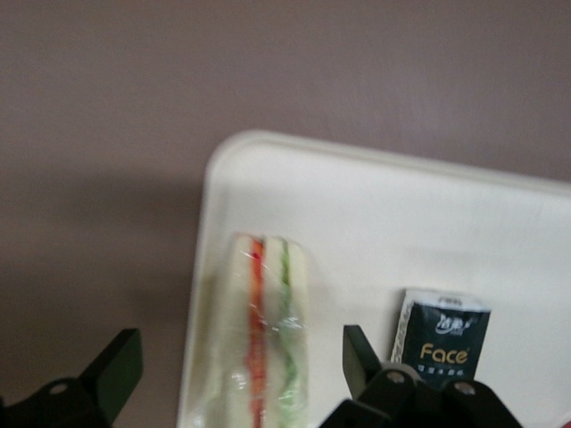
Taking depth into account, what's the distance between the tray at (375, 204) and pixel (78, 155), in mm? Close to 202 millimeters.
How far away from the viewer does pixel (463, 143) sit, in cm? The camera is 23.5 centimeters from pixel (463, 143).
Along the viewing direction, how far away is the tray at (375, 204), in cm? Approximately 23.9 centimeters.
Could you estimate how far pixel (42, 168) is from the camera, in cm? Its depth is about 22.8 centimeters.
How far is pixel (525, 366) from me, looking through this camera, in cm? Maybe 26.3 centimeters.
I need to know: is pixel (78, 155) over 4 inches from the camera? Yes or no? yes
